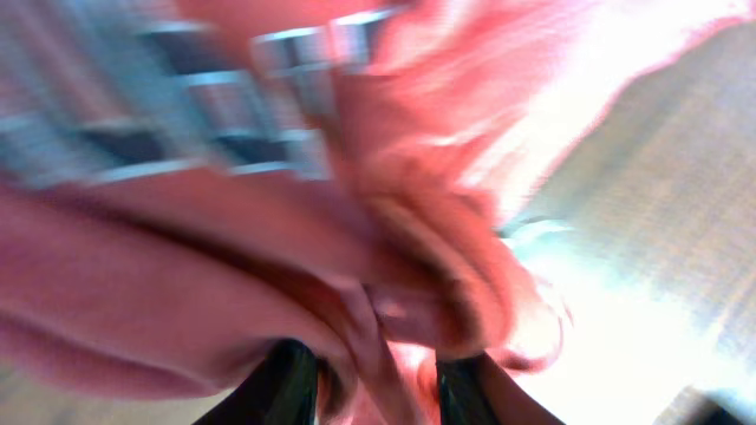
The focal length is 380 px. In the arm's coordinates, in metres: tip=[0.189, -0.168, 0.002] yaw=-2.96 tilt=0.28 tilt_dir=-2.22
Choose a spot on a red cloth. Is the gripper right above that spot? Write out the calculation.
Red cloth: pixel (169, 269)
Where the gripper would land: (372, 348)
Gap right in the image: about -0.046 m
Gap up in the image: about 0.023 m
Image right, in the arm's axes = (cos(yaw), sin(yaw)) = (cos(-2.96), sin(-2.96)) = (-0.984, -0.181)
Image up, in the arm's axes = (-sin(yaw), cos(yaw)) = (0.181, -0.984)
Move = gap right * image right + gap up * image up = -0.046 * (-0.984, -0.181) + 0.023 * (0.181, -0.984) = (0.049, -0.014) m
Goal = tip + move = (0.189, -0.168) + (0.049, -0.014) = (0.238, -0.182) m
Length of the move = sqrt(0.049^2 + (-0.014)^2) = 0.051 m
Lined up (within 0.02 m)? 0.051 >= 0.02, so no
